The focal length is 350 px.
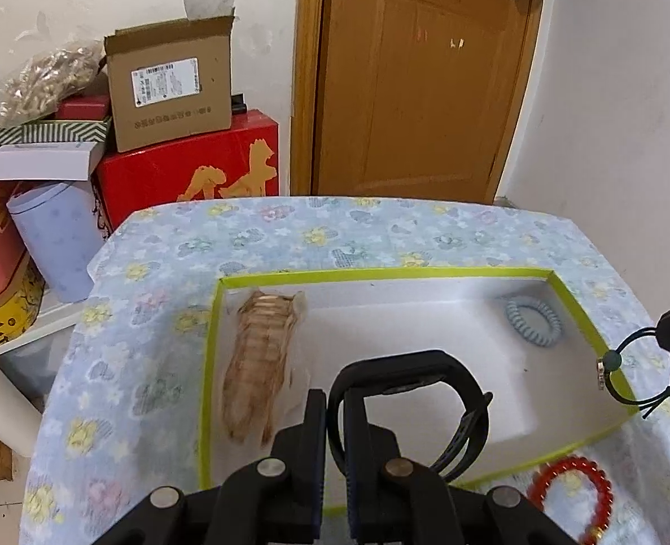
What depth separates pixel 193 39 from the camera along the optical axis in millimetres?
505

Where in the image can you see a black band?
[408, 373]

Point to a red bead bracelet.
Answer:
(573, 490)

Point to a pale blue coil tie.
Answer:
(533, 322)

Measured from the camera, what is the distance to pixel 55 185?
450 millimetres

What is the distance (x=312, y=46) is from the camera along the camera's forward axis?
739 mm

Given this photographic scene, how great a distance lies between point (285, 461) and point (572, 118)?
1433 millimetres

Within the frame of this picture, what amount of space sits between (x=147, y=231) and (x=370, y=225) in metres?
0.231

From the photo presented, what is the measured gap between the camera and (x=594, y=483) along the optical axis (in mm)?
149

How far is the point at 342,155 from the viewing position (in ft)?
3.152

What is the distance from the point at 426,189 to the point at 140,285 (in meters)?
1.097

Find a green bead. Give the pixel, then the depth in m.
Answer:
[614,360], 0.146 m

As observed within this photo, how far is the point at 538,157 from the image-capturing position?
1194 mm

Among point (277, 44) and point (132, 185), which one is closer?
point (132, 185)

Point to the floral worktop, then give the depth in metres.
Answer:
(140, 373), 0.197 metres

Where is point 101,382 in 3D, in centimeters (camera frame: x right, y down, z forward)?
(-15.7, 7.0, 18.6)

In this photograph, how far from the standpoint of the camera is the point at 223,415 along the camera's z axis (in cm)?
15.0

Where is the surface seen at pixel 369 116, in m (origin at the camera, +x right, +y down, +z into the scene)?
(0.099, -0.446, 0.917)

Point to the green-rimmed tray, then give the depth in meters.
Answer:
(382, 276), 0.247 meters

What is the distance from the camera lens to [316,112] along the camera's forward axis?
2.824 ft

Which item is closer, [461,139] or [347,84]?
[347,84]

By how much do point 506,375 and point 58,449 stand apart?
0.305 m

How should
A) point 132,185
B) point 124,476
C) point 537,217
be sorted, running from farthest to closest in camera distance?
1. point 132,185
2. point 537,217
3. point 124,476
